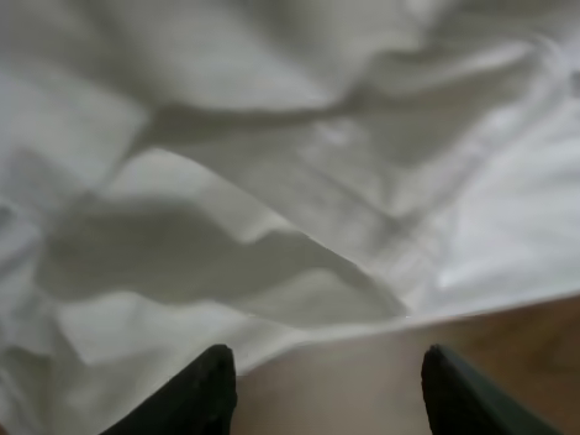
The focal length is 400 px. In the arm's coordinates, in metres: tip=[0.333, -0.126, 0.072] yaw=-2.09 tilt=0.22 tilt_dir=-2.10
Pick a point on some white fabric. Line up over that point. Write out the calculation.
White fabric: at (293, 172)
Where the gripper would land: (286, 226)
Error right in the picture ~ 0.002 m
Error up in the picture ~ 0.022 m
Picture right, in the arm's axes = (cos(yaw), sin(yaw)) = (cos(-2.09), sin(-2.09)) = (-0.496, -0.868)
Picture up, in the arm's axes = (-sin(yaw), cos(yaw)) = (0.868, -0.496)
Move = error right * picture right + error up * picture up = 0.002 * (-0.496, -0.868) + 0.022 * (0.868, -0.496) = (0.018, -0.013) m
New position = tip + move = (0.333, -0.126) + (0.018, -0.013) = (0.351, -0.139) m
Distance to move = sqrt(0.018**2 + (-0.013)**2) = 0.022 m
Lined up to begin with (within 0.02 m)? 0.022 >= 0.02, so no
